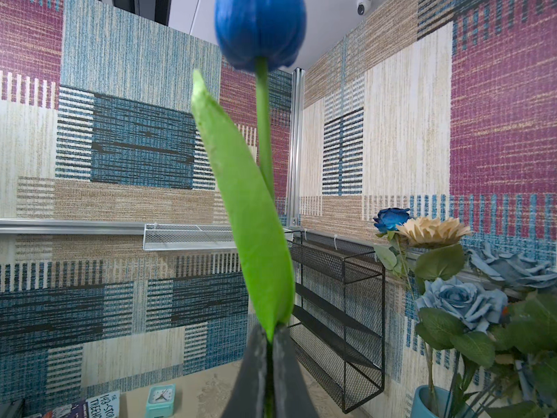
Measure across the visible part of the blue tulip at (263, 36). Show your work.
True size ~ 3.5 cm
Edges: (216, 36), (305, 36)
Apparent size = 305 - 216 = 89 px
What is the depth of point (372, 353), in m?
0.584
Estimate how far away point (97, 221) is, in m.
0.603
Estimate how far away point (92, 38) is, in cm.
59.6
